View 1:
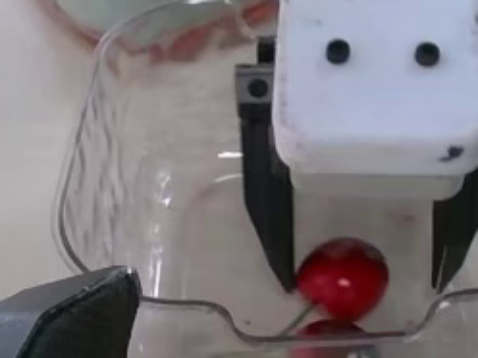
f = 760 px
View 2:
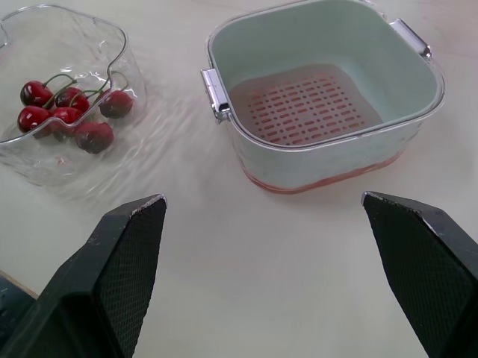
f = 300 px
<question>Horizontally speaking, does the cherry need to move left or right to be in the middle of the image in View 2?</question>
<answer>right</answer>
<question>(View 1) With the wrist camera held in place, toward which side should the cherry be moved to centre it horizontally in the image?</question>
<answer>left</answer>
